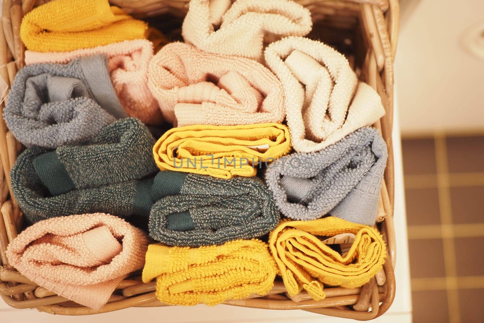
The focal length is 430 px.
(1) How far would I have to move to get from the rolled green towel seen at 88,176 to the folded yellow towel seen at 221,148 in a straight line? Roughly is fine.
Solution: 4 inches
